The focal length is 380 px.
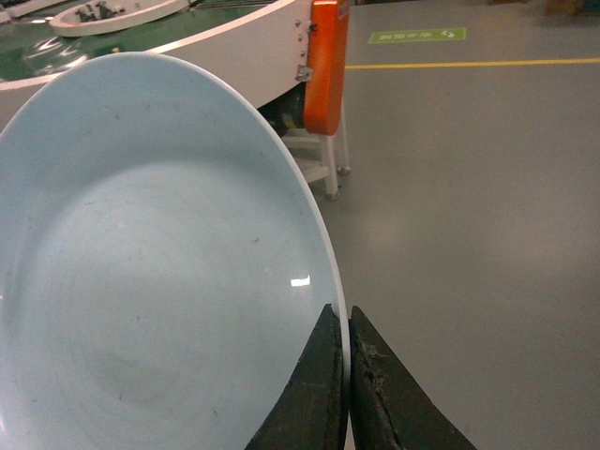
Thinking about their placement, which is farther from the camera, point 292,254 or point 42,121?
point 42,121

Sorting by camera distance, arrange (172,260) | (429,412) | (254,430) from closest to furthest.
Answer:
(429,412) → (254,430) → (172,260)

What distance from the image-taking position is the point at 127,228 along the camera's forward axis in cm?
14.4

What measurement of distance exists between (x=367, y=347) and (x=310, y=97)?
1272 mm

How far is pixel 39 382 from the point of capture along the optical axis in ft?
0.488

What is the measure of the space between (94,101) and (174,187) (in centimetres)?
4.5

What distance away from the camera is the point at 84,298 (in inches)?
5.83

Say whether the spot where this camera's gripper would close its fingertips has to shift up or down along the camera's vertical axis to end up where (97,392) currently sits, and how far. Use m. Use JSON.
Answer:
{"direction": "down", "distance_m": 0.036}

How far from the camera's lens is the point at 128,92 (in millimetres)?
133

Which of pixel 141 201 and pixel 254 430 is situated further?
pixel 141 201

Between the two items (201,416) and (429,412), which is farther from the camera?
(201,416)

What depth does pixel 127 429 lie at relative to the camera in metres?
0.131

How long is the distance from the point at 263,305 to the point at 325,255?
0.113ft

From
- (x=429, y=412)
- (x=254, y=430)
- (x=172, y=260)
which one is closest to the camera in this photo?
(x=429, y=412)

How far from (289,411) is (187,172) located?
0.095m

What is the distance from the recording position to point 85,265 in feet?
0.492

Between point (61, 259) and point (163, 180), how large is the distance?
0.193ft

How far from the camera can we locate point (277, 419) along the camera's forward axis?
67 mm

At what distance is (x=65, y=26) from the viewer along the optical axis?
136.6cm

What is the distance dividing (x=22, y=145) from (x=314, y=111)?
1.187m

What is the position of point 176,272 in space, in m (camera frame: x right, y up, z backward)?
(-0.045, -0.013, -0.132)

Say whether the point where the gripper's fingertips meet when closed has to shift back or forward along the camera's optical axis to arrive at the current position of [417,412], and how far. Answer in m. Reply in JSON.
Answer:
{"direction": "back", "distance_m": 0.035}

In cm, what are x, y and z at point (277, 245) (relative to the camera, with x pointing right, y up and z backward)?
(-0.9, -0.3, -11.6)

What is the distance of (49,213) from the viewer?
15.7 centimetres

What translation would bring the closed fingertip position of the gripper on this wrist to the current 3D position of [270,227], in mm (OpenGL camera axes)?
(-20, 25, -16)

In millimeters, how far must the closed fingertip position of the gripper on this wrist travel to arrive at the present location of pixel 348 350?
16

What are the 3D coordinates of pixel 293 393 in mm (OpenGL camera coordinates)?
(-2, -30, -71)
